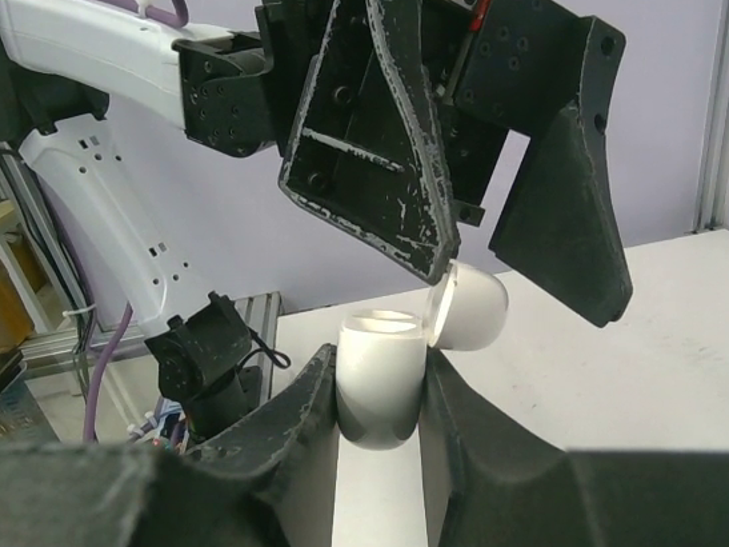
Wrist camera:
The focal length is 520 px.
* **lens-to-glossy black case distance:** no glossy black case in view
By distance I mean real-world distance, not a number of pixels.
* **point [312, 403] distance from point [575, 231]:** 13 cm
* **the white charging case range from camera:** 11 cm
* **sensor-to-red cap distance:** not in view
